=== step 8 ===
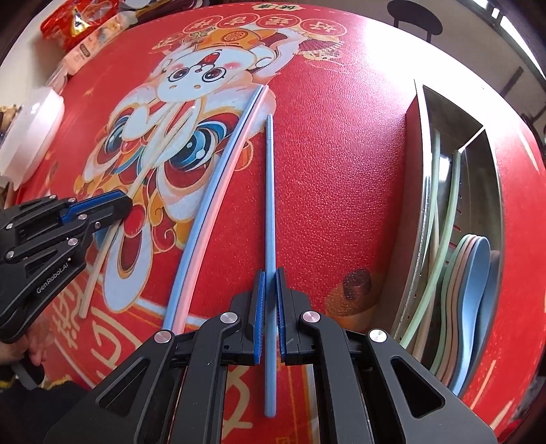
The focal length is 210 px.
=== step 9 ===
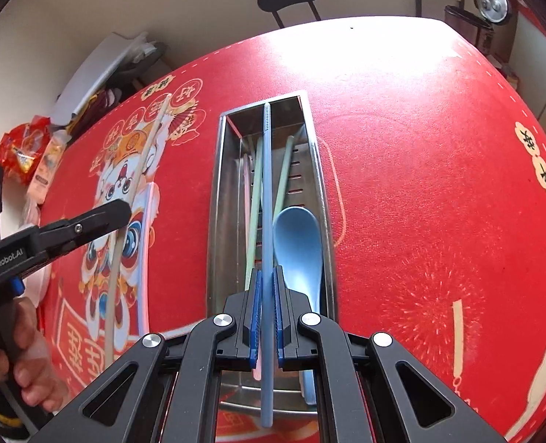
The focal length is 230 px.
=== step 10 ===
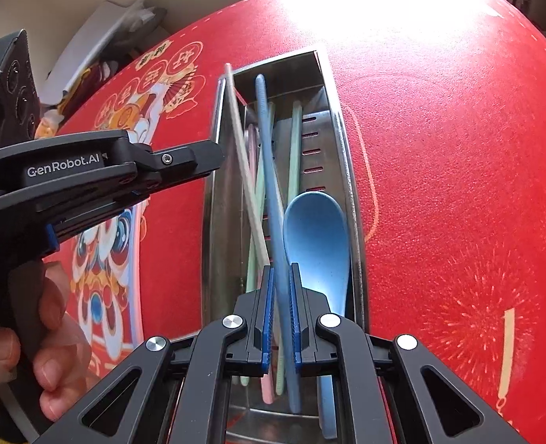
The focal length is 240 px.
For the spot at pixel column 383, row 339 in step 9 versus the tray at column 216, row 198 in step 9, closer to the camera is the spot at pixel column 383, row 339 in step 9.
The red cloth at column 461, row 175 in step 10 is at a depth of 136 millimeters.
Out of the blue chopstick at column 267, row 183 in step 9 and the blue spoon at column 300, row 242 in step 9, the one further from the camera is the blue spoon.
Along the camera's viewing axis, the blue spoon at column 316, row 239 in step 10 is 133 millimeters out.
